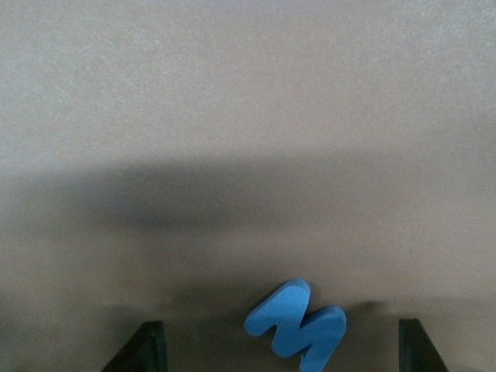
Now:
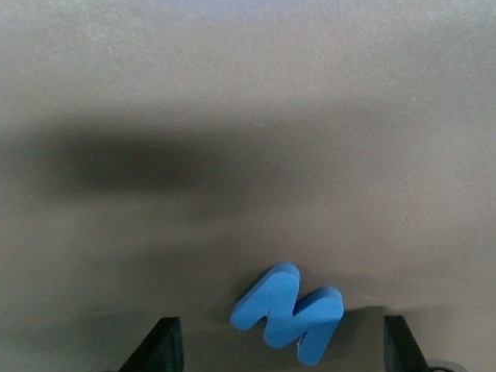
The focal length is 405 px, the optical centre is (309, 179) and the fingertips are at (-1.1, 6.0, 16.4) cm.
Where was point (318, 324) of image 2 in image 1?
[322, 338]
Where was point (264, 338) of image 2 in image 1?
[271, 346]
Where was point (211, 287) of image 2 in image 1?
[229, 294]
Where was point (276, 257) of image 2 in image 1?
[290, 273]
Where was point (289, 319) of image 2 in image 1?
[296, 330]
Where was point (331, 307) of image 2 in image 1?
[335, 324]
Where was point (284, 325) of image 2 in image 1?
[291, 336]
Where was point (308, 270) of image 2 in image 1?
[318, 288]
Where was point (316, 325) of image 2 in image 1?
[320, 339]
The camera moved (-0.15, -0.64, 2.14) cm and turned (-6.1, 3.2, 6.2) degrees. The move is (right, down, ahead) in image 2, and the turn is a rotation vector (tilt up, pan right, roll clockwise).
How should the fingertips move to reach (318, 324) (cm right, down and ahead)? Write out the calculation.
Same point in image 1: (322, 338)
Lens distortion: small
With the camera's turn undone = (322, 338) rotated by (6.1, -3.2, -6.2) degrees = (314, 289)
Shift in y = 289 - 324 = -35 px
Pixels from centre = 289 - 179 = 110 px
Depth = (focal length * move down - pixels from centre * move ahead) / shift = (405 * (-0.64) - 110 * 2.14) / (-35) = (-259.2 - 235.4) / (-35) = -494.6 / (-35) = 14.1 cm
Right of the camera = (x - centre x) * depth / focal length = (318 - 309) * 14.1 / 405 = 0.3 cm
Down from the camera = (y - centre y) * depth / focal length = (324 - 179) * 14.1 / 405 = 5.0 cm
Offset = (right, down, depth) - fingertips = (0.3, 5.0, 14.1) - (-1.1, 6.0, 16.4) = (1.4, -1.0, -2.3) cm
Between the fingers? maybe
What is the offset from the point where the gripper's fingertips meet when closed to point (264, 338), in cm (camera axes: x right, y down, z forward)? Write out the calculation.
Same point in image 1: (271, 346)
Lens distortion: small
With the camera's turn undone = (271, 346) rotated by (6.1, -3.2, -6.2) degrees = (265, 302)
Shift in y = 302 - 338 = -36 px
Pixels from centre = 302 - 179 = 123 px
Depth = (focal length * move down - pixels from centre * move ahead) / shift = (405 * (-0.64) - 123 * 2.14) / (-36) = (-259.2 - 263.22) / (-36) = -522.42 / (-36) = 14.5 cm
Right of the camera = (x - centre x) * depth / focal length = (264 - 309) * 14.5 / 405 = -1.6 cm
Down from the camera = (y - centre y) * depth / focal length = (338 - 179) * 14.5 / 405 = 5.7 cm
Offset = (right, down, depth) - fingertips = (-1.6, 5.7, 14.5) - (-1.1, 6.0, 16.4) = (-0.5, -0.3, -1.9) cm
Between the fingers? yes
